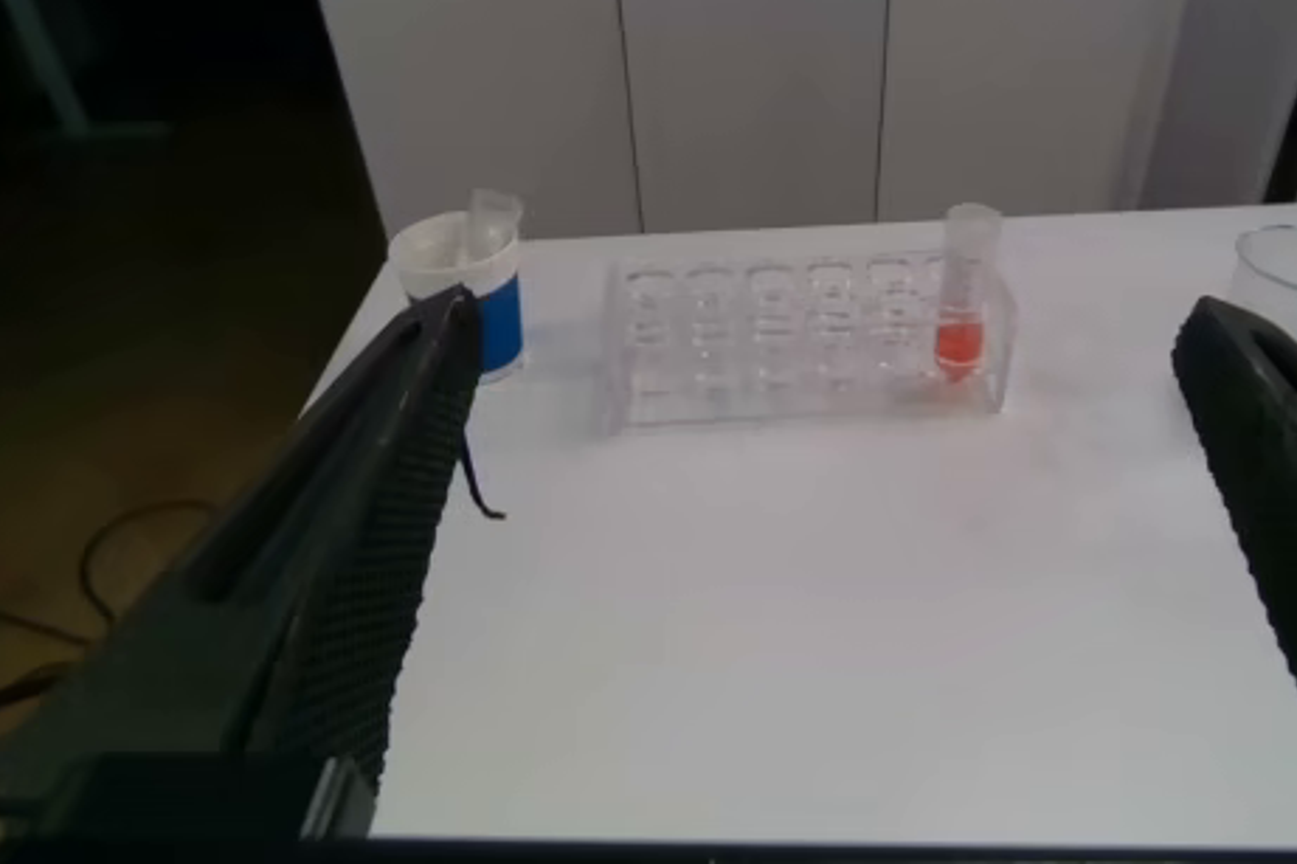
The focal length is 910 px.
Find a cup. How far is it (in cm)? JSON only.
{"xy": [457, 246], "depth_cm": 56.8}
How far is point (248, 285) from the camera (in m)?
2.198
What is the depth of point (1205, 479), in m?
0.498
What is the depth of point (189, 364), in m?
1.956
